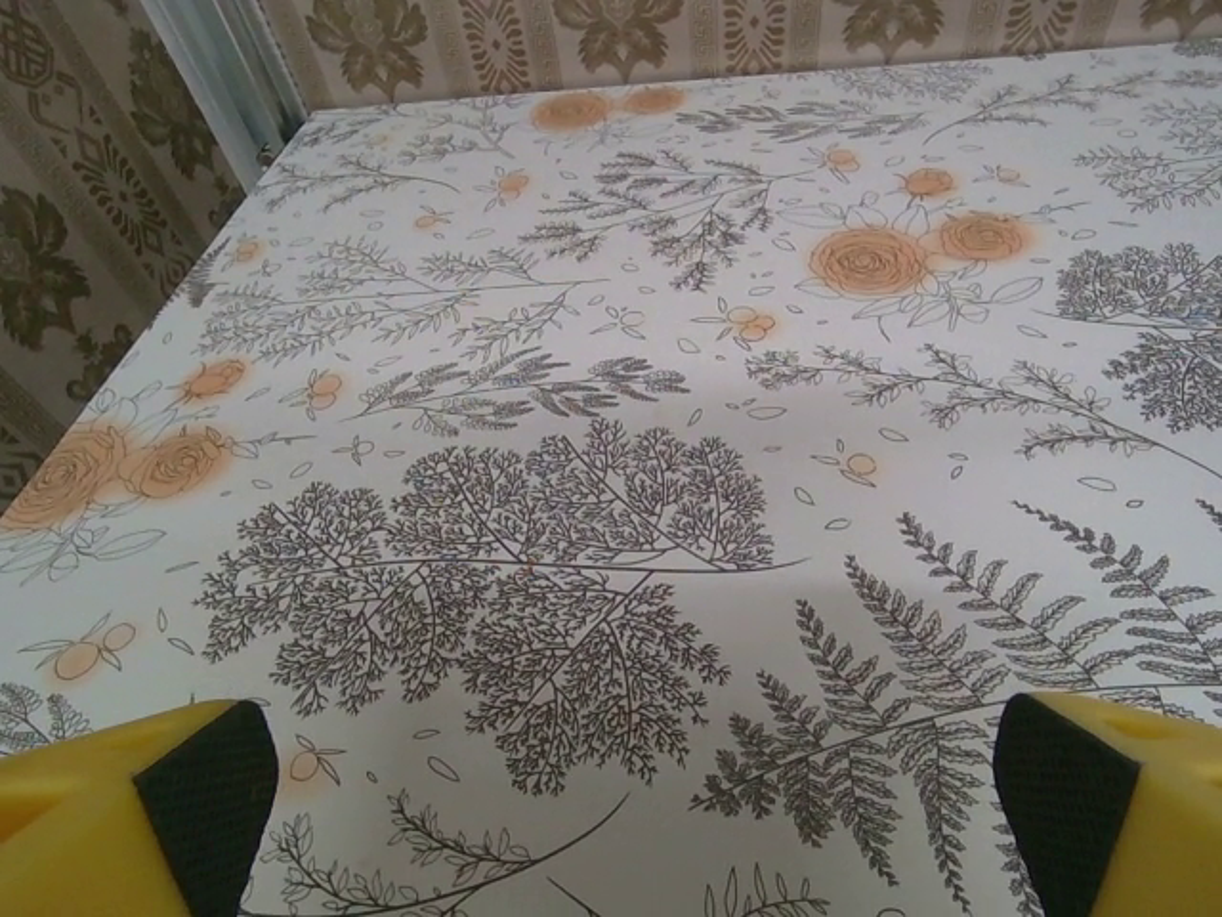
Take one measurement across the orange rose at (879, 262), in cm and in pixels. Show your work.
Actual size ≈ 3.9 cm
Opposite edges: (810, 262), (925, 262)
Size in the image = 925 − 810 = 115 px
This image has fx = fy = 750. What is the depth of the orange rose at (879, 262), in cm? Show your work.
Depth = focal length × actual size ÷ size in the image = 750 × 3.9 ÷ 115 = 25.4 cm
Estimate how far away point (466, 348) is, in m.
0.258
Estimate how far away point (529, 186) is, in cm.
32.3
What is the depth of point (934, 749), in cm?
15.5
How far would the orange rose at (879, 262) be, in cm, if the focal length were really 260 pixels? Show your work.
Depth = focal length × actual size ÷ size in the image = 260 × 3.9 ÷ 115 = 8.8 cm
